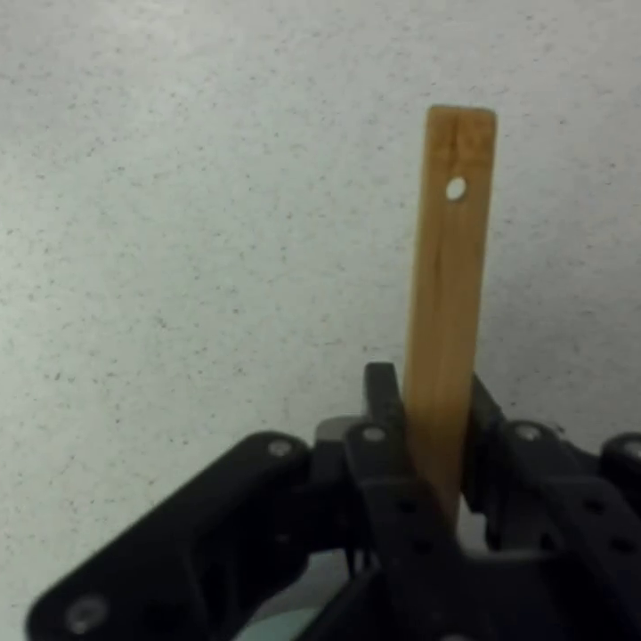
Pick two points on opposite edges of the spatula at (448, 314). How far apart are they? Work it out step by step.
Real size: about 1.4 cm
Edges: (408, 311), (478, 317)
Size in the image = sqrt((478 - 408)^2 + (317 - 311)^2) = 70 px
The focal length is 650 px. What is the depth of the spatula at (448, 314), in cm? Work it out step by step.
Distance = focal length * real size / size in the image = 650 * 1.4 / 70 = 13.0 cm
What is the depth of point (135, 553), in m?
0.094
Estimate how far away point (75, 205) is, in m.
0.279
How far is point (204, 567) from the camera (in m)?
0.094
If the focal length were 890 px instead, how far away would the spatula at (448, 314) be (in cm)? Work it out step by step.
Distance = focal length * real size / size in the image = 890 * 1.4 / 70 = 17.8 cm
